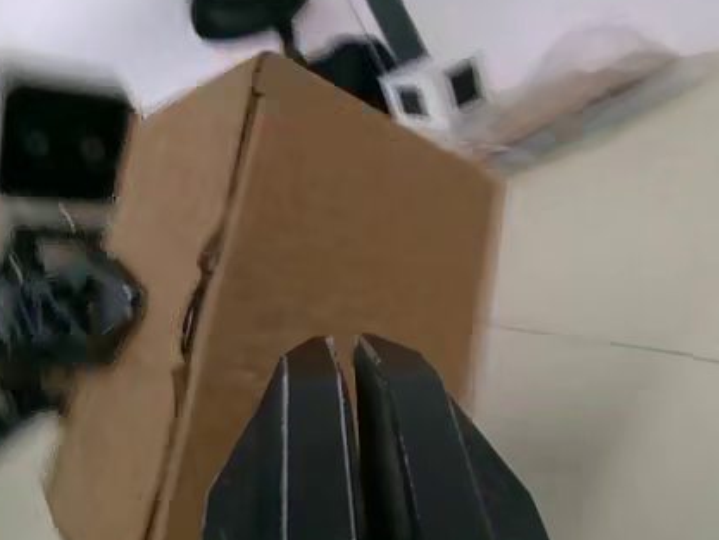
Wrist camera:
camera depth of the spot at pixel x=268, y=61 - 11.9 centimetres.
the spot at pixel x=281, y=102 distance to camera - 12.1 centimetres.
extra camera distance the spot at pixel x=249, y=306 compared to the spot at pixel x=419, y=513 - 5.8 centimetres.
distance the spot at pixel x=249, y=306 to the spot at pixel x=428, y=238 - 4.4 centimetres.
depth reading for the spot at pixel x=428, y=238 - 14.4 centimetres.
the spot at pixel x=119, y=502 camera distance - 12.6 centimetres.
d(the spot at pixel x=268, y=61, the spot at pixel x=119, y=502) - 8.7 centimetres.
